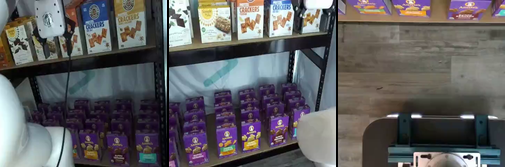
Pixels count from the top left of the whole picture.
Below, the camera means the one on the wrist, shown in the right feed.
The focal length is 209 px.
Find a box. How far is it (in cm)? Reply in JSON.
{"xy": [469, 9], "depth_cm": 80.0}
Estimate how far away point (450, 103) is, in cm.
99.7
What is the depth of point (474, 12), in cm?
82.5
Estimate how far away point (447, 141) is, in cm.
65.8
